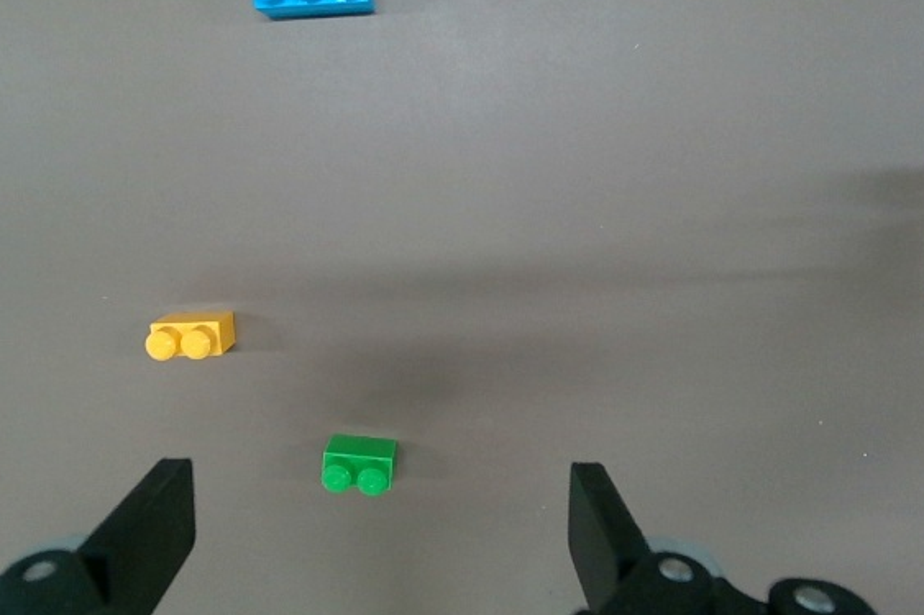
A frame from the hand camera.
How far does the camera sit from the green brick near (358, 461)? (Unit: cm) 56.8 centimeters
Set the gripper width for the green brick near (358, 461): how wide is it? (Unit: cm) 6.6 centimeters
